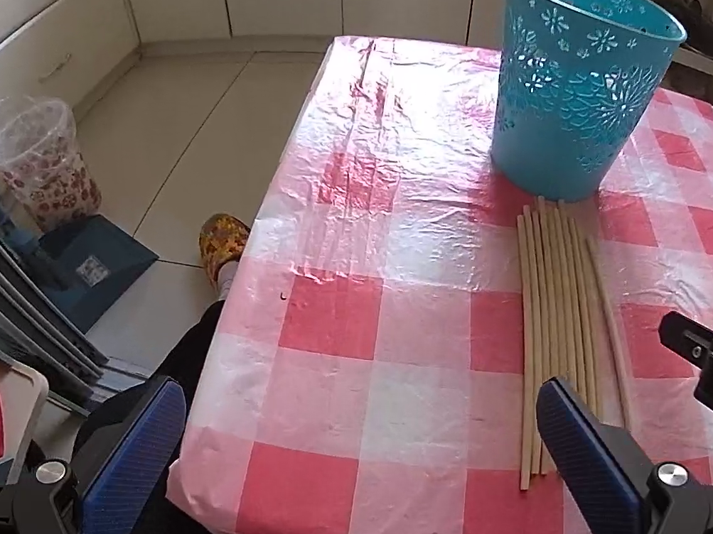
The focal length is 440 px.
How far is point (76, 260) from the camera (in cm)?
79.7
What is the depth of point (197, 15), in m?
1.19
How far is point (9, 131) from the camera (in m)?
0.73
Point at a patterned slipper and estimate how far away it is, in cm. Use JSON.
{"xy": [224, 233], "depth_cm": 74.7}
